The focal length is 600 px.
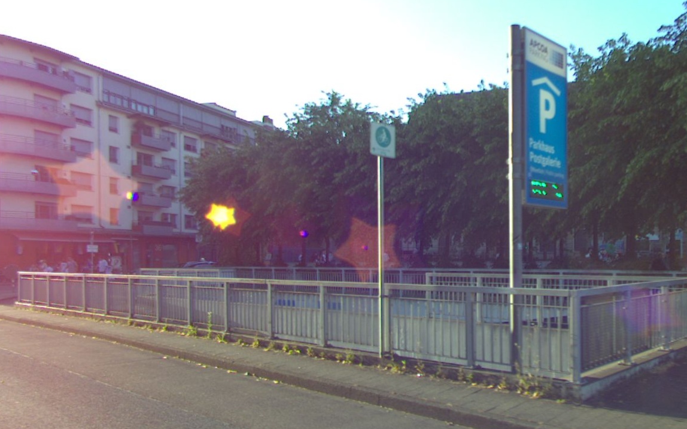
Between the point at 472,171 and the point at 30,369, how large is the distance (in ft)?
48.3

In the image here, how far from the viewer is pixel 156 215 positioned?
6384 centimetres

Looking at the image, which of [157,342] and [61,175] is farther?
[61,175]

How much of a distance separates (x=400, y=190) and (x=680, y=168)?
10162 mm

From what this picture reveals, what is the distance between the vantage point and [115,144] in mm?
59694

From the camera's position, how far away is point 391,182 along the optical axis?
2304cm

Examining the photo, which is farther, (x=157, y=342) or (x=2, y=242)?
(x=2, y=242)

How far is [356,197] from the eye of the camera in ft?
83.4

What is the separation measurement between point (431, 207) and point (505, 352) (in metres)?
11.2

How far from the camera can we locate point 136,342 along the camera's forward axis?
37.0ft

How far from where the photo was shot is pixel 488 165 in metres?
20.7

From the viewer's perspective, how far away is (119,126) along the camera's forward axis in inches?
2373

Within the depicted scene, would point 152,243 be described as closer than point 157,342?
No

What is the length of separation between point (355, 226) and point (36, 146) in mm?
38383

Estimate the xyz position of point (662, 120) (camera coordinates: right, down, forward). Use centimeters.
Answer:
(778, -226, 1381)

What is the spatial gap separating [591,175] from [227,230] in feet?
59.5

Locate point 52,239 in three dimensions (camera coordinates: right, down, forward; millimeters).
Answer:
(-23323, 2127, 52395)

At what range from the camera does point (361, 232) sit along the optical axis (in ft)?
85.9

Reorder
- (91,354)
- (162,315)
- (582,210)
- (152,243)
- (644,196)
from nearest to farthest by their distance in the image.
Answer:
(91,354), (162,315), (644,196), (582,210), (152,243)

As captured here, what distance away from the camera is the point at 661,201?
14.1 m

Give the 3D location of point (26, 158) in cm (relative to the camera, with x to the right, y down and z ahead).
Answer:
(-2400, -402, 5011)

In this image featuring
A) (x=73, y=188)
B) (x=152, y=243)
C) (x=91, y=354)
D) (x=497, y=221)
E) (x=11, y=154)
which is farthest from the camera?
(x=152, y=243)

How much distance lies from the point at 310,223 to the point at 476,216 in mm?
8725
